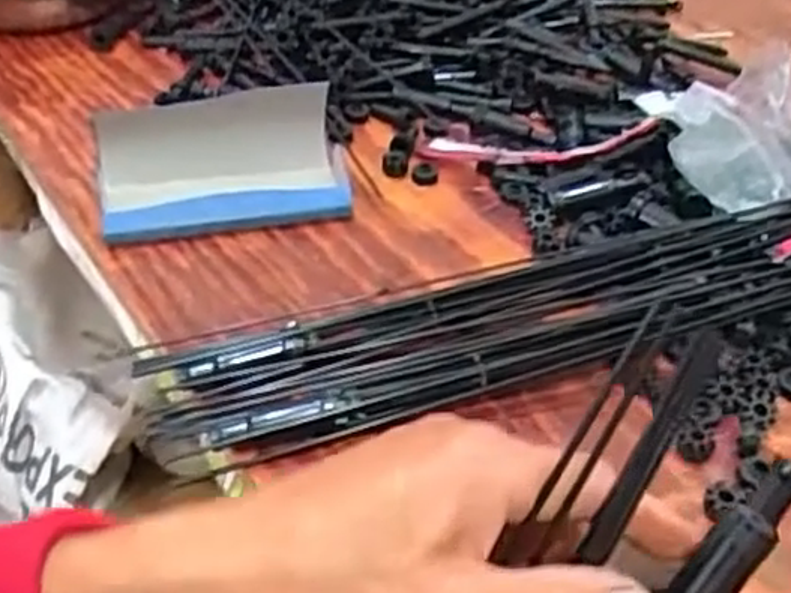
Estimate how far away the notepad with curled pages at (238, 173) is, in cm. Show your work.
Edge pixels: (97, 182), (342, 153)
True size ≈ 16.6 cm
Size in pixels = √((342 − 97)² + (182 − 153)²) = 247 px
Focal length ≈ 1000 px
Distance from the camera = focal length × true size / size in pixels = 1000 × 16.6 / 247 = 67.2 cm
